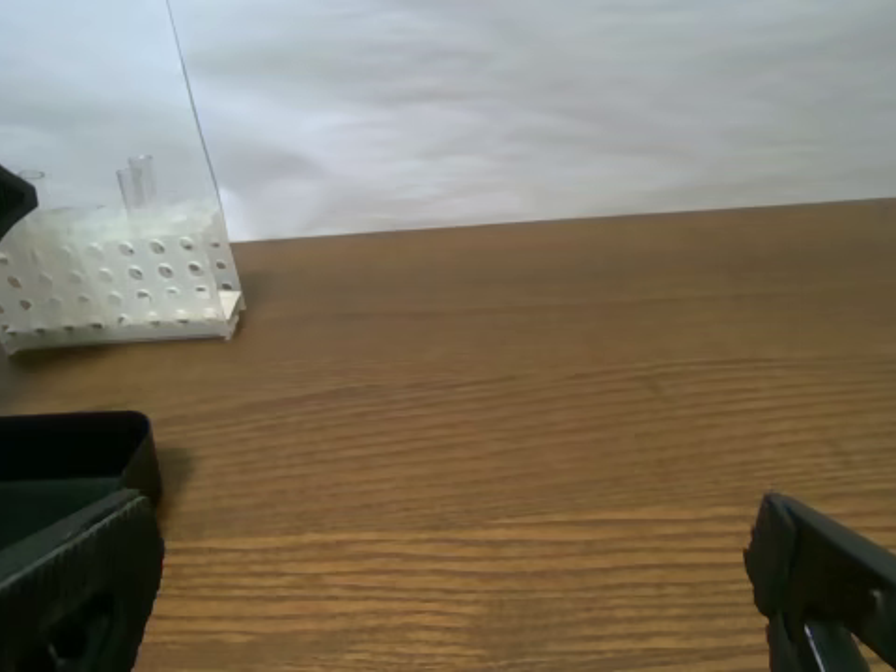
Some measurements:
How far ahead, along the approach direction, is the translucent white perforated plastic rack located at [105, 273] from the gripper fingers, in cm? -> 33.7 centimetres
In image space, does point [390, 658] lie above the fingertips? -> no
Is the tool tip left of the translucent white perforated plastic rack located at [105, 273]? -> no
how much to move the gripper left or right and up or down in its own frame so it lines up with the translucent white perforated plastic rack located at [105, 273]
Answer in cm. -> left by 26.0 centimetres, down by 9.3 centimetres
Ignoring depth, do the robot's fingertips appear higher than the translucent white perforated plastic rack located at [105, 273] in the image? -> no
